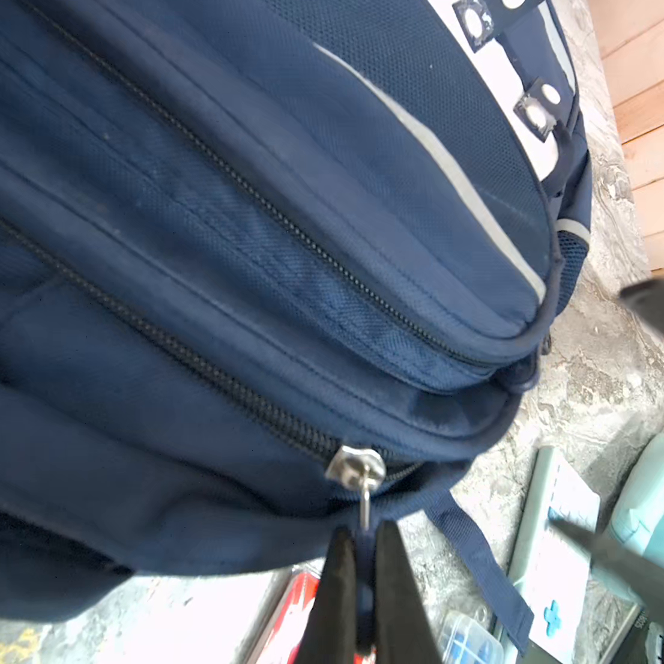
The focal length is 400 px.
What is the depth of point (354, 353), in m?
0.099
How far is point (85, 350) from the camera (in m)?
0.087
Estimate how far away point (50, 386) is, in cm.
8.6
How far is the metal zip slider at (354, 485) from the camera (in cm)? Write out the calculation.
Actual size ≈ 1.1 cm
Opposite edges: (326, 476), (372, 491)
Size in the image = √((372 − 326)² + (491 − 476)²) = 48 px
Distance = focal length × actual size ÷ size in the image = 400 × 1.1 ÷ 48 = 9.2 cm
